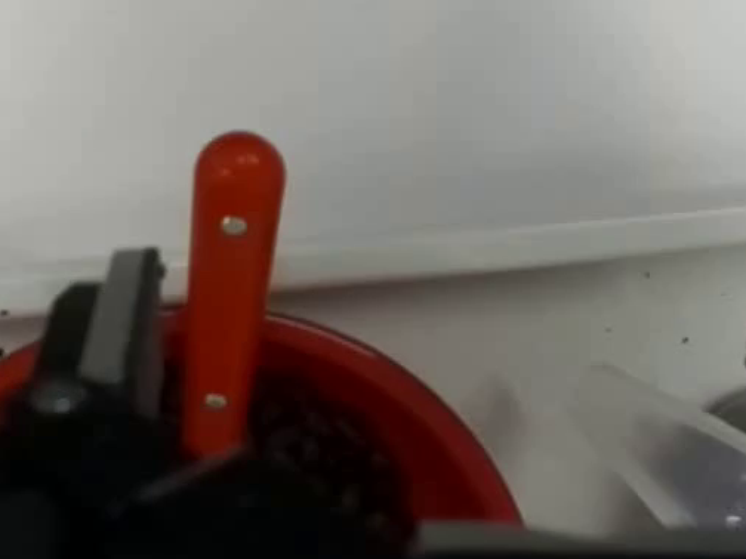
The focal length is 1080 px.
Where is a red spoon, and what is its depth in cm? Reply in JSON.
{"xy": [237, 166], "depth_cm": 19.3}
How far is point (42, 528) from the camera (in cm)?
11.3
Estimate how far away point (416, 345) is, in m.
0.304
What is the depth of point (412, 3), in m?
0.295
